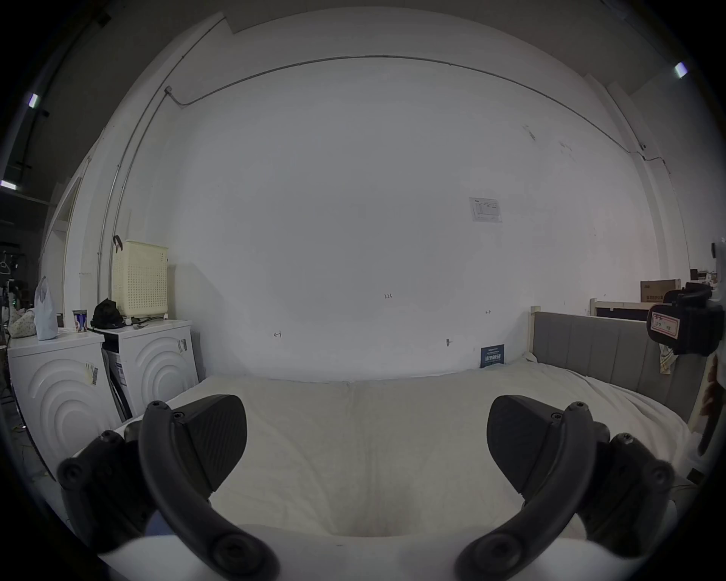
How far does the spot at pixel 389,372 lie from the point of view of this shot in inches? 45.7 in
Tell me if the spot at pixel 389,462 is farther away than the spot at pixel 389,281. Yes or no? no
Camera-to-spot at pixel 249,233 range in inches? 46.9 in
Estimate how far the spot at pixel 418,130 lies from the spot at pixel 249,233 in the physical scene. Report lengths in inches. 51.9 in
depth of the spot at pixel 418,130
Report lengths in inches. 46.4 in
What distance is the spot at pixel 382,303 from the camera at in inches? 46.1 in
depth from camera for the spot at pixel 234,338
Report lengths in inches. 46.6 in
